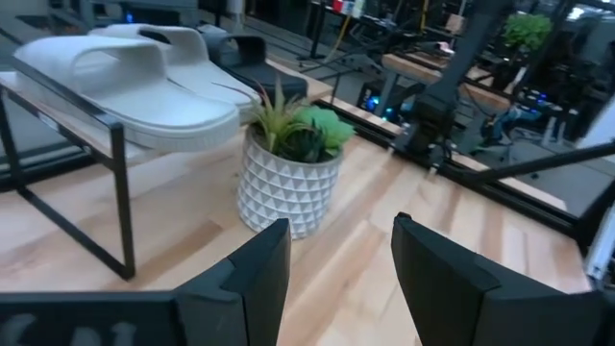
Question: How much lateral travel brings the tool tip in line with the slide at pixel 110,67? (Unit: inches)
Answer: 8 inches to the left or so.

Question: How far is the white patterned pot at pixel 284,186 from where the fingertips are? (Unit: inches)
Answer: That's about 11 inches.

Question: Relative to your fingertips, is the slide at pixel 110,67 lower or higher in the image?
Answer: In the image, the slide at pixel 110,67 appears higher than the fingertips.

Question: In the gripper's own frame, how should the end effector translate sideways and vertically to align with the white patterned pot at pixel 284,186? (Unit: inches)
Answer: You'd move 2 inches to the left and 3 inches down.

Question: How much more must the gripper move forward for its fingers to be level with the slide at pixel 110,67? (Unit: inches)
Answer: The slide at pixel 110,67: 8 inches.

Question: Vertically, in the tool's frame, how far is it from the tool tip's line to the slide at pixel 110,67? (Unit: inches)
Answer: A correction of 2 inches up.

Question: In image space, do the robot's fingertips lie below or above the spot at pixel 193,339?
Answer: In the photo, the robot's fingertips are above the spot at pixel 193,339.

